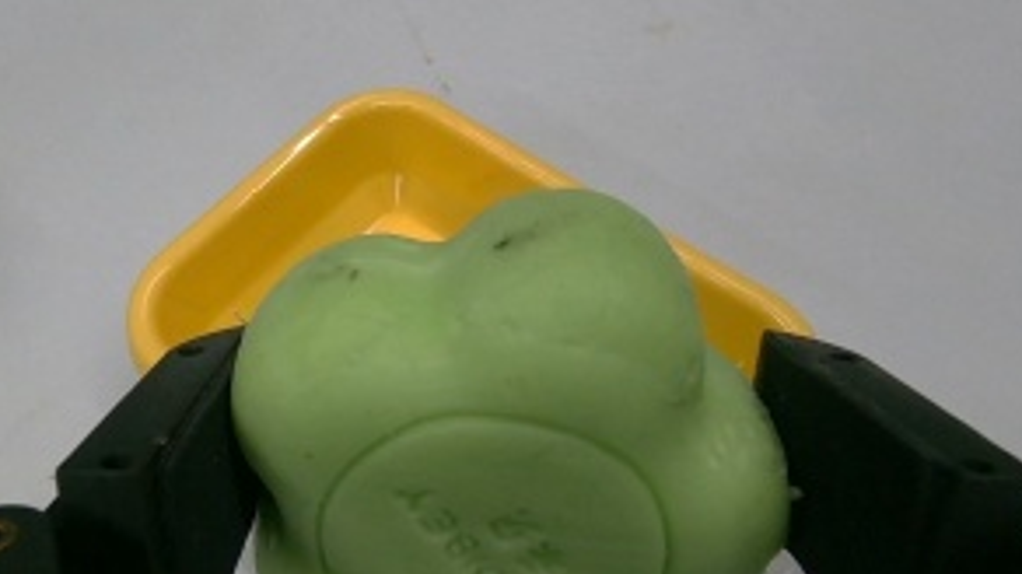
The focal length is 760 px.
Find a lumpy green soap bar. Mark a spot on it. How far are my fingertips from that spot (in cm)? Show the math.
Where the fingertips would meet: pixel (499, 397), depth ≈ 11.2 cm
Lumpy green soap bar: pixel (509, 446), depth ≈ 7.1 cm
Ahead = object depth − fingertip depth = 7.1 − 11.2 = -4.1 cm
Right of the fingertips ≈ -0.2 cm
Down from the fingertips ≈ 0.2 cm
Straight-line distance = √(ahead² + right² + down²) = √((-4.1)² + (-0.2)² + 0.2²) = 4.1 cm
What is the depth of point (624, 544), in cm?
7.6
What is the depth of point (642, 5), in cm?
24.4
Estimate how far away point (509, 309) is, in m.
0.068
